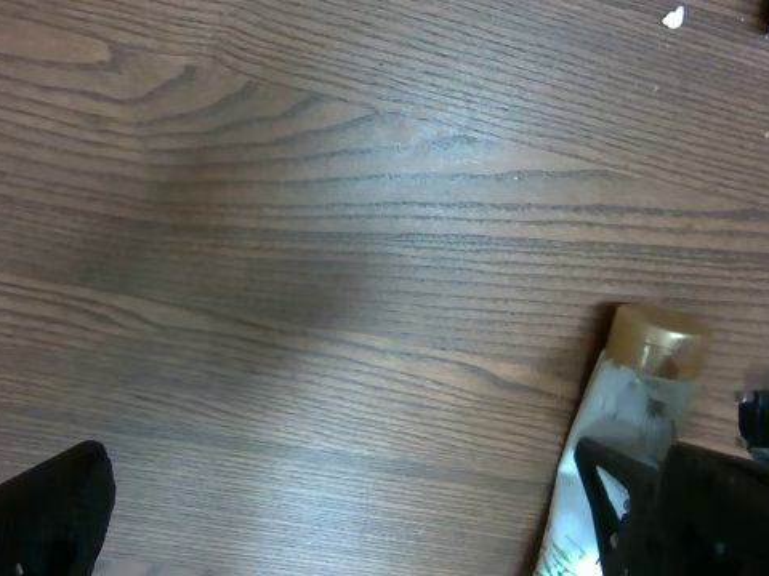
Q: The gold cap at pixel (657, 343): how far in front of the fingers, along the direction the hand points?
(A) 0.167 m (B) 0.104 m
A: (A)
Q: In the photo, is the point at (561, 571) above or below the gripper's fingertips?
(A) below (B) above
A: (A)
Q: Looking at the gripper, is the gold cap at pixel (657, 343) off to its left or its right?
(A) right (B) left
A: (A)
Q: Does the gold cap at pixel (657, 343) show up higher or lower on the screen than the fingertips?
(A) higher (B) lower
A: (A)
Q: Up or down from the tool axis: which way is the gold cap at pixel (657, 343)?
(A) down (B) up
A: (A)
